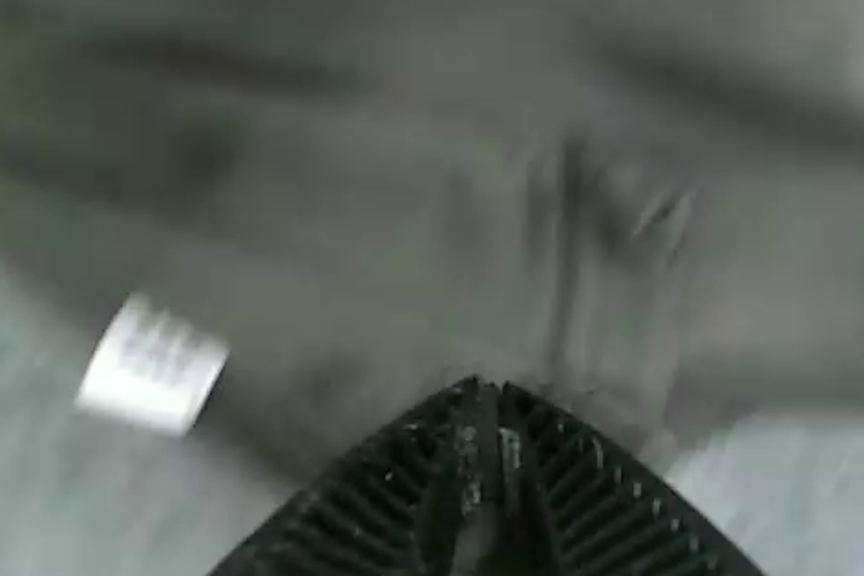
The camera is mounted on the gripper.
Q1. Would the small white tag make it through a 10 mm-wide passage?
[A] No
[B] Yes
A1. A

